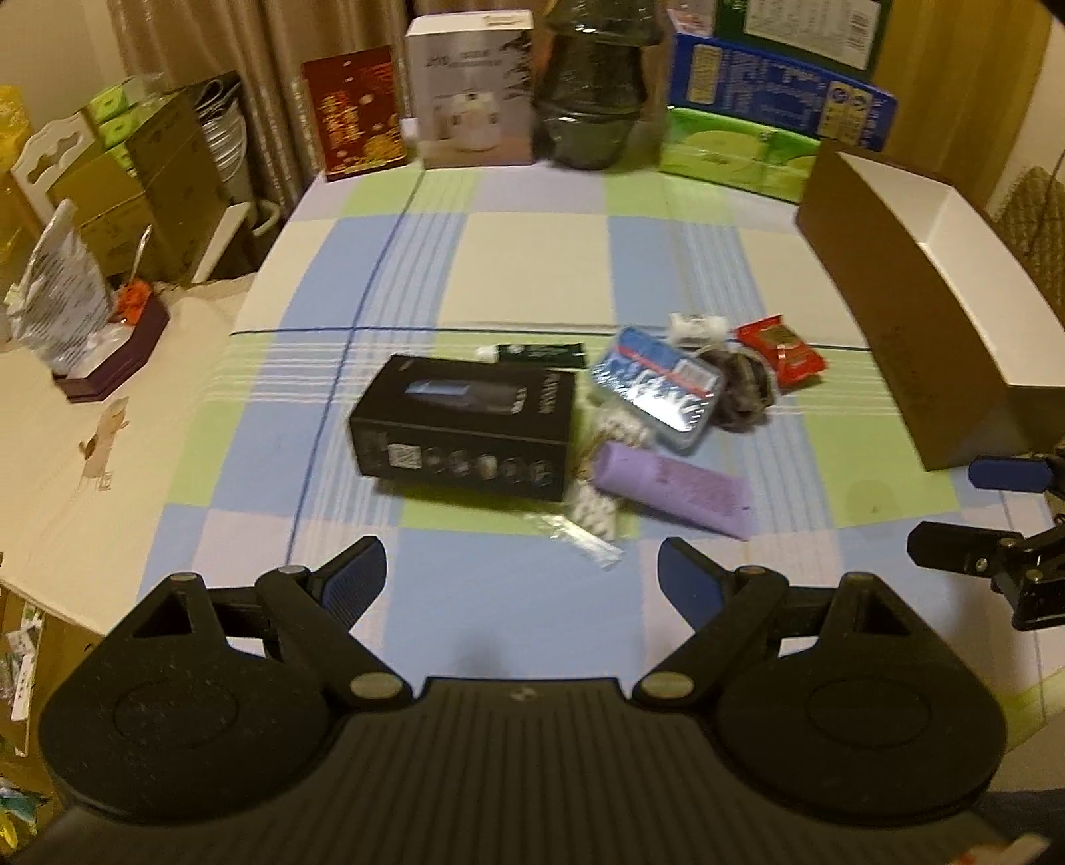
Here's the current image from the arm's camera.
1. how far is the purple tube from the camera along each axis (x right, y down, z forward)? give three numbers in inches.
(3.5, 1.5, 11.0)
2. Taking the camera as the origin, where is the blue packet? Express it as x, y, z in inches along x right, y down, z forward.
(3.5, -1.0, 12.7)
